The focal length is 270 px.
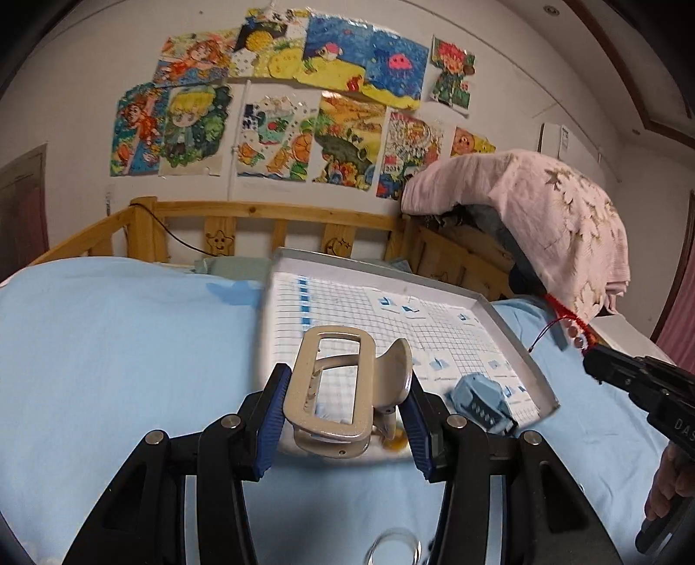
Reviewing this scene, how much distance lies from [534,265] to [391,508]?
0.51 metres

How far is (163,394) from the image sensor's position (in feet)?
0.51

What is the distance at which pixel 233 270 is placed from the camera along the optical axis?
0.79 meters

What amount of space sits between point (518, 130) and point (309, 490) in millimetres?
1622

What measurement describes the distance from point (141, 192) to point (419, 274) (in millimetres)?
1165

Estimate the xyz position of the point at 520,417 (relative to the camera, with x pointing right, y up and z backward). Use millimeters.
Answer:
(218, -141, -254)

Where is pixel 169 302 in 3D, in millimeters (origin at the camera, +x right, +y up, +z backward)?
(-160, 1, -210)

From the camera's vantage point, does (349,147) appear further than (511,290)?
Yes

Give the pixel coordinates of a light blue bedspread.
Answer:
(108, 347)

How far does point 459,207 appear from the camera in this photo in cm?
76.1

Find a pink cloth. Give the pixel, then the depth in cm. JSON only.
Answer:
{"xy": [542, 217], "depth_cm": 42.1}

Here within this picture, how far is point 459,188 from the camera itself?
65.7 cm

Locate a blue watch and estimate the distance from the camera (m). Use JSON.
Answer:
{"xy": [480, 401], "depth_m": 0.205}

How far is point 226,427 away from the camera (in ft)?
0.24

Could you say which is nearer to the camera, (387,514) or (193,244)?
(387,514)

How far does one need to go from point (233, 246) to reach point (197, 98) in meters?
0.60

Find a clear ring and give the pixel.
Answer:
(393,547)

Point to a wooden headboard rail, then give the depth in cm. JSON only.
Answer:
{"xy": [261, 213], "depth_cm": 88.1}

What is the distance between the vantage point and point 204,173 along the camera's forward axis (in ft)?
2.59

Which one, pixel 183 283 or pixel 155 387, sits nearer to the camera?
pixel 155 387

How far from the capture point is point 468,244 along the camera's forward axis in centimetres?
77.1

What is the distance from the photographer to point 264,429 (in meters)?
0.08

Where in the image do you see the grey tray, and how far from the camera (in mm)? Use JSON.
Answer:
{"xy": [516, 347], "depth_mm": 340}
